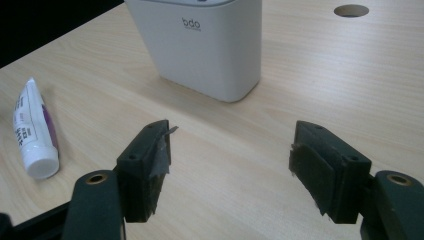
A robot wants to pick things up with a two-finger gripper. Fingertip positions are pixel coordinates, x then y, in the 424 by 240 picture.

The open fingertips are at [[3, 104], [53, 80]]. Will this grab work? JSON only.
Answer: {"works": false, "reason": "off_balance"}

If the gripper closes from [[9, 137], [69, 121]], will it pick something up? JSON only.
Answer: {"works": true}

